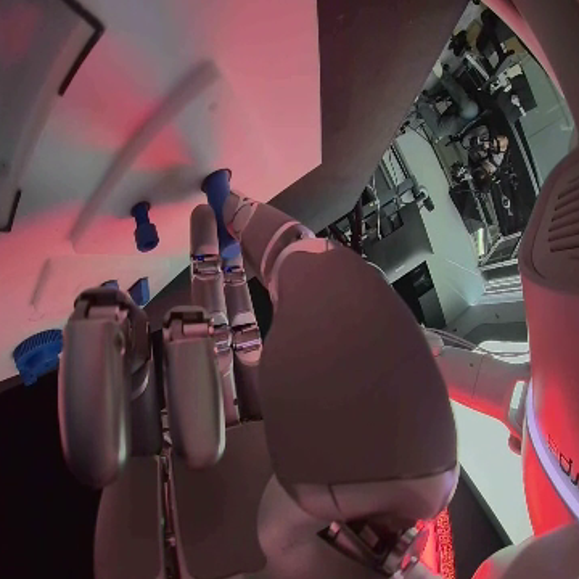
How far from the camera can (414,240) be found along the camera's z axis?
1.419 meters

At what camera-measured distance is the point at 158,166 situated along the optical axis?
0.088m

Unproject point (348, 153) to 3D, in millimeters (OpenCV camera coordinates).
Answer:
(74, -135, 245)

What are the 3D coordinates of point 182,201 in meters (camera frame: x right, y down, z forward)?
(-0.069, -0.046, 0.126)

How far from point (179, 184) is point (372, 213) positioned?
4.977 ft

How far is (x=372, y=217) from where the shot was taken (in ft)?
4.787

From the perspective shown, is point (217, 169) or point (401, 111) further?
point (401, 111)

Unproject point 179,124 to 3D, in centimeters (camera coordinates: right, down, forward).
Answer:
(-4.8, -5.9, 7.8)

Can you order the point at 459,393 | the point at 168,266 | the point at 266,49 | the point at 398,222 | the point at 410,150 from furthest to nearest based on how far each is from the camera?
1. the point at 410,150
2. the point at 398,222
3. the point at 459,393
4. the point at 168,266
5. the point at 266,49

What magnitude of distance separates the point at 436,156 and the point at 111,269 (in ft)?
11.539

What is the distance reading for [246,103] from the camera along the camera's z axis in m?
0.096

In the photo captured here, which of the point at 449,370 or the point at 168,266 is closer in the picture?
the point at 168,266

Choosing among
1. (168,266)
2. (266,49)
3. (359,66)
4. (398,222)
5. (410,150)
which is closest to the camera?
(266,49)

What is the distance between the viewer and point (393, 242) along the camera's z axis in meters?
1.455

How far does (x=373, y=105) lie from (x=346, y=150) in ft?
0.215

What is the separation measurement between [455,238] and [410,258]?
1.918 m

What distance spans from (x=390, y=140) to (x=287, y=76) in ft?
0.801

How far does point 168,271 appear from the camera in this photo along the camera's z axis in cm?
21.3

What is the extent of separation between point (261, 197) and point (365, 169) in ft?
0.761

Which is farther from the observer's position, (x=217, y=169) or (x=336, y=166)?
(x=336, y=166)

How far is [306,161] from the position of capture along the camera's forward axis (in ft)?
0.652

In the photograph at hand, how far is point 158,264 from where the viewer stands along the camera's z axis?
18.1cm

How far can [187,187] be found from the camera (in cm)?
11.7
